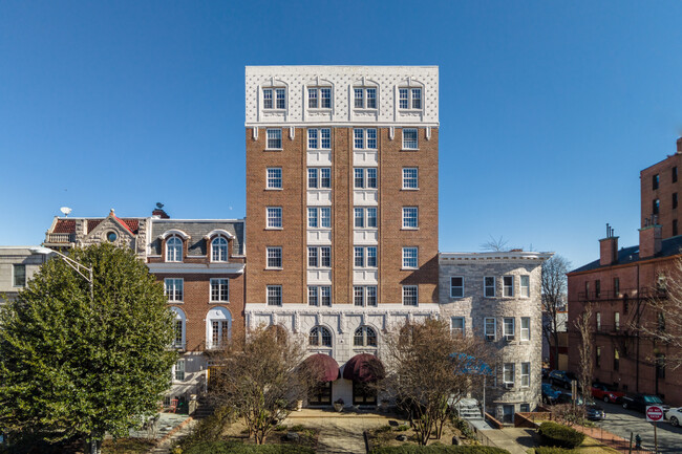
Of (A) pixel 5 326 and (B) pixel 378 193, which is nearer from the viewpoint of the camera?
(A) pixel 5 326

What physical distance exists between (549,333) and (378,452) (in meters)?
59.4

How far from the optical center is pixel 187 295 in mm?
35469

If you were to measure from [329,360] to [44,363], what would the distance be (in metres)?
19.4

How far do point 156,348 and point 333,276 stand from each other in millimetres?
15813

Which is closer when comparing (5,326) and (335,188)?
(5,326)

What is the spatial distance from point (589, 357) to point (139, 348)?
30.9m

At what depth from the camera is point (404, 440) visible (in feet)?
86.0

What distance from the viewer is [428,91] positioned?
3700 centimetres

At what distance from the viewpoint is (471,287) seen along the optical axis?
1404 inches

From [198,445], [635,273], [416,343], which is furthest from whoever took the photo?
[635,273]

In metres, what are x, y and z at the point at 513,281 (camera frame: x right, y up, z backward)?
(14.03, -4.43, -35.31)

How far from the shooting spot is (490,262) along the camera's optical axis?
116 ft

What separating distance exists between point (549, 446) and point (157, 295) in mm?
24077

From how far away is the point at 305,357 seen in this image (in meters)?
35.2

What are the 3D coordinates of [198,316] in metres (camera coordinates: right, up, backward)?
(-11.53, -7.23, -35.25)

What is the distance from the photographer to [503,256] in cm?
3534

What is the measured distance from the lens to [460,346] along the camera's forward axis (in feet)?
87.5

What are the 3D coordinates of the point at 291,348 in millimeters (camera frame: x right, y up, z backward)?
(-3627, -8857, -31625)

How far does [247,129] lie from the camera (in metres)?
36.8

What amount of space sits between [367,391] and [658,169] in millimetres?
49440

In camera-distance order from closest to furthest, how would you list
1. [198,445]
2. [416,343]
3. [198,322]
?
[198,445] → [416,343] → [198,322]
